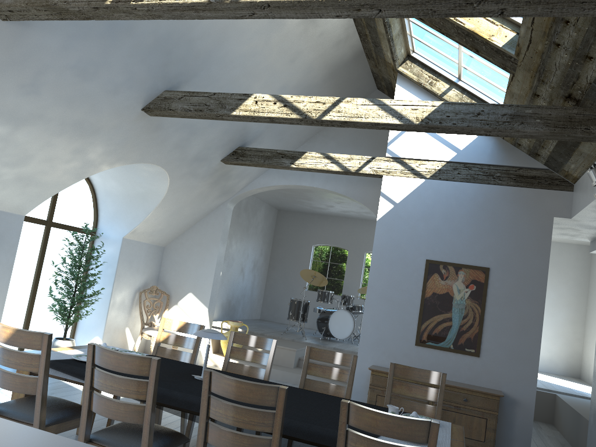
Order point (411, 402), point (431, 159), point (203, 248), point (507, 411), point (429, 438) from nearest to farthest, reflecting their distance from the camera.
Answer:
point (429, 438) → point (411, 402) → point (507, 411) → point (431, 159) → point (203, 248)

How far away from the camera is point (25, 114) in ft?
15.5

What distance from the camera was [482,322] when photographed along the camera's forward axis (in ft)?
19.7

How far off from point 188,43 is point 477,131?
9.45 feet

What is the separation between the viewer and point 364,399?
627cm

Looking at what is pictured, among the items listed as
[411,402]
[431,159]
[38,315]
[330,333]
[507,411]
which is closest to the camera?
[411,402]

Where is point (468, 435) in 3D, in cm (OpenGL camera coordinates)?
(184, -229, -557)

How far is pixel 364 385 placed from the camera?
248 inches

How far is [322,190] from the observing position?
8.36m

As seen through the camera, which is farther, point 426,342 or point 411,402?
point 426,342

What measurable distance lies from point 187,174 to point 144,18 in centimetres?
388

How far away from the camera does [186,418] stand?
3149mm

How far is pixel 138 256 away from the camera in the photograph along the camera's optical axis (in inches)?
322

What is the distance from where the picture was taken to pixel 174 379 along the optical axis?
358 centimetres

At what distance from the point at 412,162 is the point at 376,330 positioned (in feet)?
7.10

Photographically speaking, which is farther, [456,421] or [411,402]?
[456,421]

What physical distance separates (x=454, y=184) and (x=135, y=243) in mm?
4840

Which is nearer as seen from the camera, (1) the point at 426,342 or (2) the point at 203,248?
(1) the point at 426,342

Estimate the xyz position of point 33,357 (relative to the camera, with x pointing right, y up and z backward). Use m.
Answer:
(-1.57, -0.80, -3.06)

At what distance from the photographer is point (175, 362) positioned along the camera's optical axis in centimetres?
419

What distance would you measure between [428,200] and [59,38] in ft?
14.4

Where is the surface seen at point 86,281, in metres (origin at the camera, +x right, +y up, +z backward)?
(-2.94, -0.81, -7.16)

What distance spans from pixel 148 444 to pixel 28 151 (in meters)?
3.54
